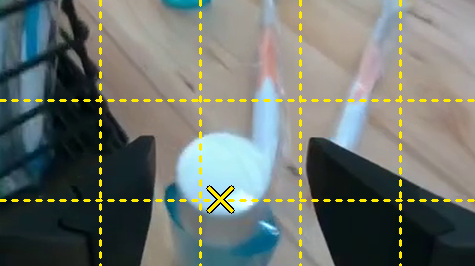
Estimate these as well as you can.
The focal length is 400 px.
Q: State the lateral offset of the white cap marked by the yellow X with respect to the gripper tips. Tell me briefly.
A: 0.4 centimetres to the left or so.
